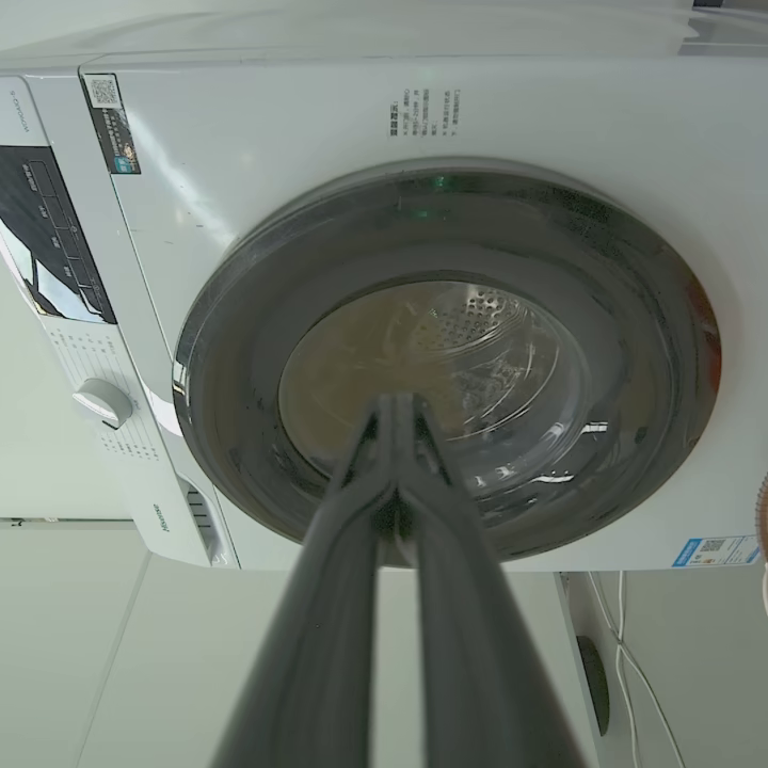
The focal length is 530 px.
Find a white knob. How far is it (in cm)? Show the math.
Location: (100, 396)
Opposite edges: (83, 384), (126, 419)
Size in the image = sqrt((126 - 83)^2 + (419 - 384)^2) = 55 px
Real size: about 5.2 cm
Distance from the camera = focal length * real size / size in the image = 530 * 5.2 / 55 = 50.1 cm
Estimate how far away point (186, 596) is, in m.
1.39
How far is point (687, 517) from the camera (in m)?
0.64
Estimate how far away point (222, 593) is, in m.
1.39
